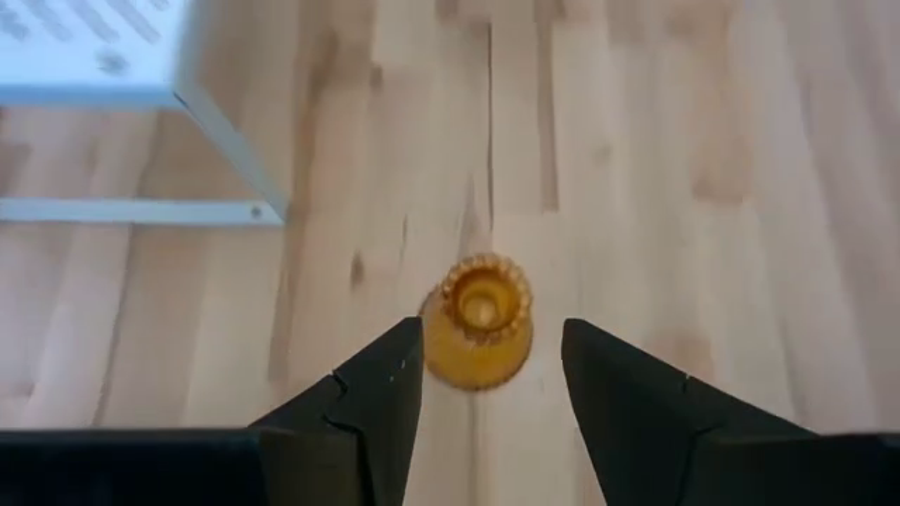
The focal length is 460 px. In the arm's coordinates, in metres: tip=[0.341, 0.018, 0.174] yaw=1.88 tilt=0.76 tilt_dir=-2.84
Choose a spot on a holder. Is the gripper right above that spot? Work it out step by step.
Holder: pixel (478, 319)
Spot straight below the gripper: (470, 404)
Error right in the image ≈ 0.000 m
Error up in the image ≈ 0.025 m
Image right, in the arm's axes = (cos(yaw), sin(yaw)) = (cos(1.88), sin(1.88)) = (-0.304, 0.953)
Image up, in the arm's axes = (-sin(yaw), cos(yaw)) = (-0.953, -0.304)
Move = error right · image right + error up · image up = 0.000 · (-0.304, 0.953) + 0.025 · (-0.953, -0.304) = (-0.024, -0.008) m
Goal = tip + move = (0.341, 0.018) + (-0.024, -0.008) = (0.317, 0.010) m
Distance to move = √((-0.024)² + (-0.008)²) = 0.025 m
Lined up (within 0.02 m)? 0.025 ≥ 0.02, so no
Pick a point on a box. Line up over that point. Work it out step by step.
Box: pixel (99, 58)
Spot straight below the gripper: (470, 404)
Error right in the image ≈ -0.143 m
Error up in the image ≈ 0.110 m
Image right, in the arm's axes = (cos(yaw), sin(yaw)) = (cos(1.88), sin(1.88)) = (-0.304, 0.953)
Image up, in the arm's axes = (-sin(yaw), cos(yaw)) = (-0.953, -0.304)
Move = error right · image right + error up · image up = -0.143 · (-0.304, 0.953) + 0.110 · (-0.953, -0.304) = (-0.061, -0.170) m
Goal = tip + move = (0.341, 0.018) + (-0.061, -0.170) = (0.280, -0.152) m
Distance to move = √((-0.061)² + (-0.170)²) = 0.181 m
Lined up already (within 0.02 m)? 0.181 ≥ 0.02, so no
